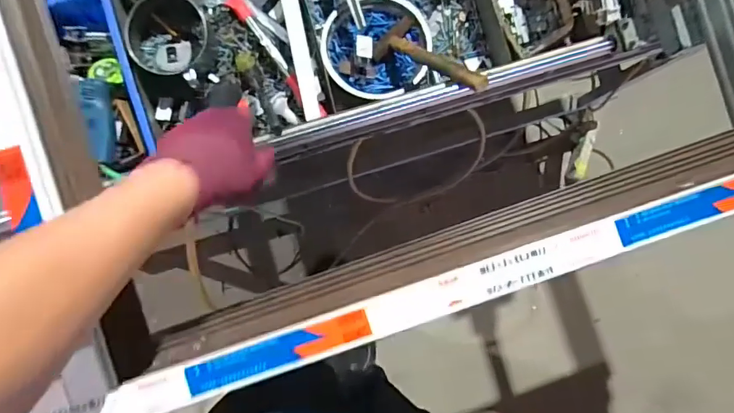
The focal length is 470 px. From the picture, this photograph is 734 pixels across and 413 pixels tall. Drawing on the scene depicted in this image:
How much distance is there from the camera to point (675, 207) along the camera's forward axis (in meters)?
0.40

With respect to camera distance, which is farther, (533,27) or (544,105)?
(544,105)

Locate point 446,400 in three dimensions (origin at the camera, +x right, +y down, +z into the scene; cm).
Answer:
(23.1, 56.7, 137.4)

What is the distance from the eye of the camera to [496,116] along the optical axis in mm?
1448

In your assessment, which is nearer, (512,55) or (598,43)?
(598,43)

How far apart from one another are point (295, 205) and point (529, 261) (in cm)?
112.3

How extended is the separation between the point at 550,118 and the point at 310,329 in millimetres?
1270

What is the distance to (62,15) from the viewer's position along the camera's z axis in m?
0.85

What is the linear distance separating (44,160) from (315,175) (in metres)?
0.97

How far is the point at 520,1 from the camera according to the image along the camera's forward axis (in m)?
0.93

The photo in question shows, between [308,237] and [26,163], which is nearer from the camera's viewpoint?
[26,163]

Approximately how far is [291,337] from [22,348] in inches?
7.25

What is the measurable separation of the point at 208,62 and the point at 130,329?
64.1cm

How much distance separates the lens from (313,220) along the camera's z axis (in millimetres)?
1463

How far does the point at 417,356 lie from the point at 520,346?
1.026 ft

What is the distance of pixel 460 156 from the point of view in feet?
4.33

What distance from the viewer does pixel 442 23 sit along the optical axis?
38.59 inches

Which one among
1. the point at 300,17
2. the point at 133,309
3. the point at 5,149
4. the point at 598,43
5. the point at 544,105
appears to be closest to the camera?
the point at 5,149

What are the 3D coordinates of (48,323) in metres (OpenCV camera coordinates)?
(-0.187, 0.069, 0.274)

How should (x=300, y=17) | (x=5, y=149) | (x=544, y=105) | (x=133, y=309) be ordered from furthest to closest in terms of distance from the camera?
1. (x=544, y=105)
2. (x=300, y=17)
3. (x=133, y=309)
4. (x=5, y=149)

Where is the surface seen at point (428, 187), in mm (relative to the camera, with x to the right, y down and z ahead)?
(181, -54, 1377)

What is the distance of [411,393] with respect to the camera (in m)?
1.38

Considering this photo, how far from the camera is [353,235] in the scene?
145.3 cm
